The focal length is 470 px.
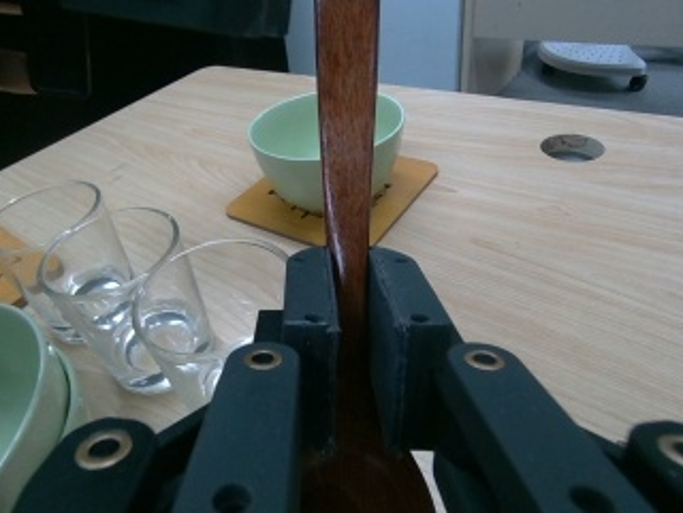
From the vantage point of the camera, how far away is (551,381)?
0.25 meters

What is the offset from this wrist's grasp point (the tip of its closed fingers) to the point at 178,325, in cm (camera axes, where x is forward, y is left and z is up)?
(11.7, 8.3, -2.9)

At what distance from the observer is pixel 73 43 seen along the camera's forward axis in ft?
0.49

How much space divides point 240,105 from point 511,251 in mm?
397

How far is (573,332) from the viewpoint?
0.27 metres

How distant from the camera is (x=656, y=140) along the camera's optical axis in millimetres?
412

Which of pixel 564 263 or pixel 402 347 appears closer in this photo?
pixel 402 347

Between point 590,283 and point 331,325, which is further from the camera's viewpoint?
point 590,283

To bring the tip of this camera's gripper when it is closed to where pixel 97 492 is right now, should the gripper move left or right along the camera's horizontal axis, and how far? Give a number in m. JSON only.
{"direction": "left", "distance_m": 0.027}

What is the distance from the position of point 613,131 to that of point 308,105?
0.898ft

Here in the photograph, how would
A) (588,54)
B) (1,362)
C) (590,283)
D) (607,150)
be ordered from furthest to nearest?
(588,54), (607,150), (590,283), (1,362)

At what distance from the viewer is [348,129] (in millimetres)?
91

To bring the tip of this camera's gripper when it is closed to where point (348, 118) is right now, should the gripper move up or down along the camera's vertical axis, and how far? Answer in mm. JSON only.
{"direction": "up", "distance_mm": 33}

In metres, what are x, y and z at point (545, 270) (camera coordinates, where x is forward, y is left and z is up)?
(0.307, -0.130, -0.009)

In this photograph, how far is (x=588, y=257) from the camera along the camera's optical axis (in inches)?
12.30

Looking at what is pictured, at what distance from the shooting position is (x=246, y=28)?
0.300ft

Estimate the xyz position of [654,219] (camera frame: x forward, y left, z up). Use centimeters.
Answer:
(33.5, -21.5, 2.6)

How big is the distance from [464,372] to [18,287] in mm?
291

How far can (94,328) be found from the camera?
0.748 ft

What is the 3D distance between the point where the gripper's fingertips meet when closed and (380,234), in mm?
236

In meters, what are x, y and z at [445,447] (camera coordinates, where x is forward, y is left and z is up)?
(0.075, -0.016, -0.030)

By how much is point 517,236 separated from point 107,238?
0.890 feet

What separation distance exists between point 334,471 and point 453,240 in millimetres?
271

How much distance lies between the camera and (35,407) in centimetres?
15.6

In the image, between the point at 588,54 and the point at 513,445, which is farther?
the point at 588,54

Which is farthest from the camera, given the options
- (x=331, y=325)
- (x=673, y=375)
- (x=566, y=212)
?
(x=566, y=212)

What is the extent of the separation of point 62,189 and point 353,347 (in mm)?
278
